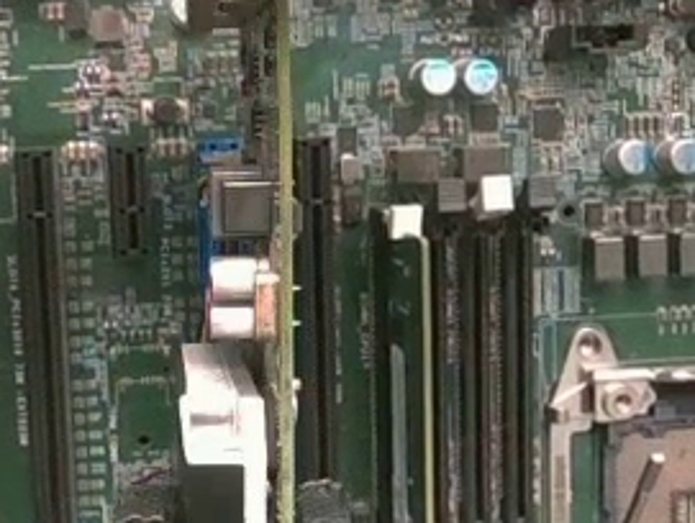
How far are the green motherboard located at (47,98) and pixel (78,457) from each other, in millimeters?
84mm
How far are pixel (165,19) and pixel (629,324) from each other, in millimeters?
132mm
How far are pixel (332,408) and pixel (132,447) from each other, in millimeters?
48mm
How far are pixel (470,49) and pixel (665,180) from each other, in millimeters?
57mm
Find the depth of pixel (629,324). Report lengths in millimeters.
257mm
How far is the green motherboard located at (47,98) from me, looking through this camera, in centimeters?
21.9cm
